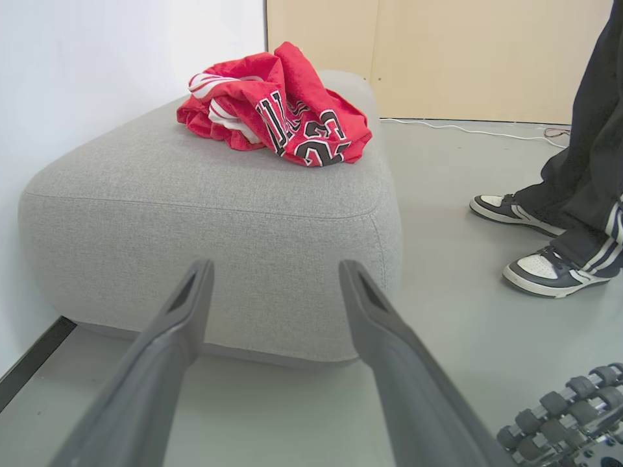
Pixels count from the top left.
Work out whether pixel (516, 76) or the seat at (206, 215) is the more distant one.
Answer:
Pixel (516, 76) is more distant.
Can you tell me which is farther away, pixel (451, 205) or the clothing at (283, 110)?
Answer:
pixel (451, 205)
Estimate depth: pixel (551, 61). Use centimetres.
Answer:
157.1 cm from the camera.
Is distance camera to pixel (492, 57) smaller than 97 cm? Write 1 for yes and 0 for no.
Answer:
0
